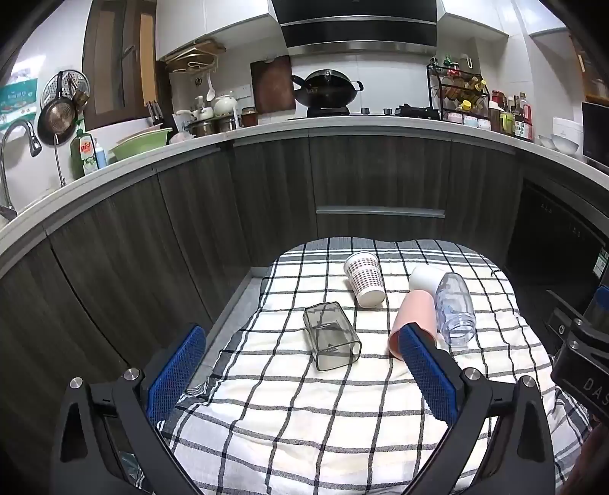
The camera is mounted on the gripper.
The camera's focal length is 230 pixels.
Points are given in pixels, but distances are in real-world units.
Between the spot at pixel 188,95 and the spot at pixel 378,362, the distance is one hundred eighty-four centimetres.
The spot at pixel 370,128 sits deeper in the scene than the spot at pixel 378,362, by forty-seven centimetres.
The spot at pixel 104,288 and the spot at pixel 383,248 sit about seventy-four centimetres from each other.
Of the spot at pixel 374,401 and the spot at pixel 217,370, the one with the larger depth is the spot at pixel 217,370.
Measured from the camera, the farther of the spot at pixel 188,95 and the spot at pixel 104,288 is the spot at pixel 188,95.
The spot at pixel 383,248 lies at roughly fifty-nine centimetres from the camera.
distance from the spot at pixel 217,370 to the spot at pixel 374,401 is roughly twenty-four centimetres
